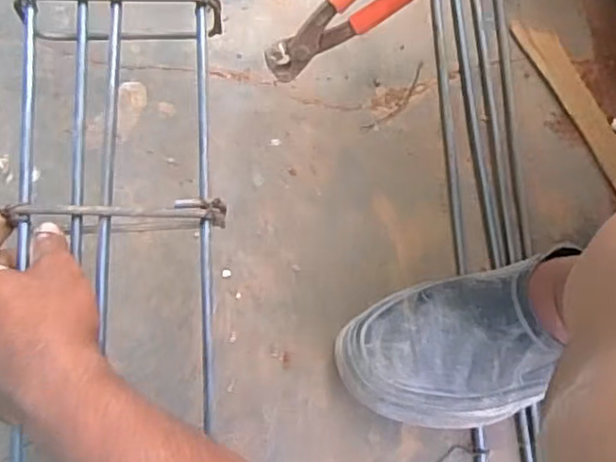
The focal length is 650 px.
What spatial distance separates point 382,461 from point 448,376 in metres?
0.101

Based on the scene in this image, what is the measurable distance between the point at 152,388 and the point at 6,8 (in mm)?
367

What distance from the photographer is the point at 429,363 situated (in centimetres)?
52.9

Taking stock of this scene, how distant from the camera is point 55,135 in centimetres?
57.2

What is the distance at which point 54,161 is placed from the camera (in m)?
0.568

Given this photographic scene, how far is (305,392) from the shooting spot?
564mm

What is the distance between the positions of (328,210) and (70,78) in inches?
10.41

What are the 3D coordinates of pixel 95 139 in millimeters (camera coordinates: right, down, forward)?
(-191, -82, 572)

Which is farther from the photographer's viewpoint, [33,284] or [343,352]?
[343,352]

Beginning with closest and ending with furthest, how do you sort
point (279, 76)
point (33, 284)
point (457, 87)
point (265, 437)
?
point (33, 284) < point (279, 76) < point (265, 437) < point (457, 87)

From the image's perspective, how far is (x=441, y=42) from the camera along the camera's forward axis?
0.614 m

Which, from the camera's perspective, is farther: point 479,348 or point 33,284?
point 479,348

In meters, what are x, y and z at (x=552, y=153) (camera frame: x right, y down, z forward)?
(0.224, -0.072, 0.616)

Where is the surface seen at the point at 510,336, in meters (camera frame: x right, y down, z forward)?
(0.155, 0.081, 0.520)

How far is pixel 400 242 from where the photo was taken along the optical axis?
590 millimetres

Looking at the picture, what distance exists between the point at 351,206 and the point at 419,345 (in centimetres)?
13.7

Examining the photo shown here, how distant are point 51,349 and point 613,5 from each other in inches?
23.15

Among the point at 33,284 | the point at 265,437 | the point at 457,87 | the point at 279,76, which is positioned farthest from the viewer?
the point at 457,87

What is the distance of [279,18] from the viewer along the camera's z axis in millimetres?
606

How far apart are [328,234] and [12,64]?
0.325 metres

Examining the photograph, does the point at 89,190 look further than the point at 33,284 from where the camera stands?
Yes

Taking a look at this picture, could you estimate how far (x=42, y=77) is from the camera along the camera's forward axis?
0.570 metres

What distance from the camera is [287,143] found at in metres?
0.592
